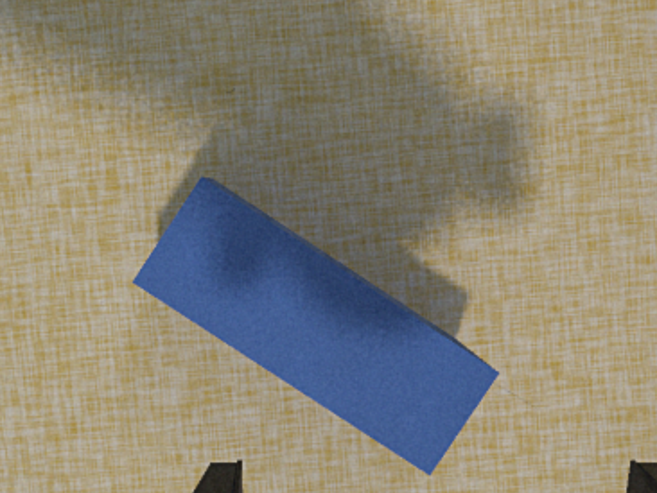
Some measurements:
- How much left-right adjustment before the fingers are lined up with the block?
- left 19 mm
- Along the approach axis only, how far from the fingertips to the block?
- 125 mm
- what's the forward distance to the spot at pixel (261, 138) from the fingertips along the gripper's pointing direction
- 204 mm
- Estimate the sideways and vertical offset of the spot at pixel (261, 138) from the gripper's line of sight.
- left 41 mm; up 26 mm
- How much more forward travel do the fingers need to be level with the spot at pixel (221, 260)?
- 129 mm
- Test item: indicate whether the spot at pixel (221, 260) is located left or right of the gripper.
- left
